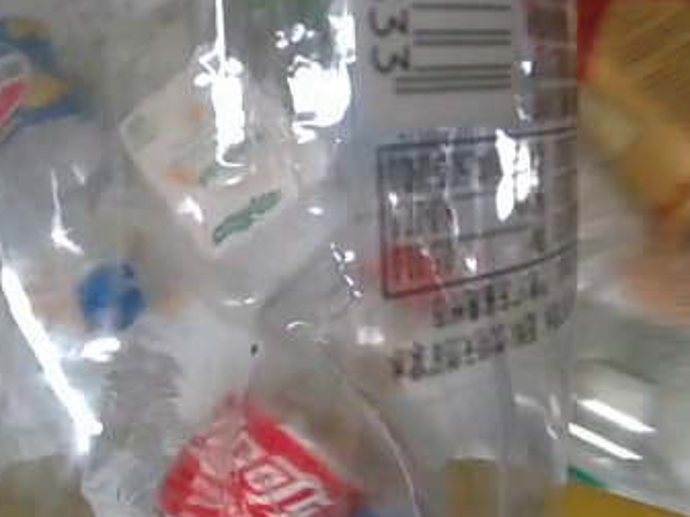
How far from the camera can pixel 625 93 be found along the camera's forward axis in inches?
11.03

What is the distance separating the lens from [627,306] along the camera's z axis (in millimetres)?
318

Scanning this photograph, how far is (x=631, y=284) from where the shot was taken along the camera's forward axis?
321 millimetres

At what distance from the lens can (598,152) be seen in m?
0.30

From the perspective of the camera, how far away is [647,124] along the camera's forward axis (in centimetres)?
27.6

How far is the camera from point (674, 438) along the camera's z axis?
0.30 metres
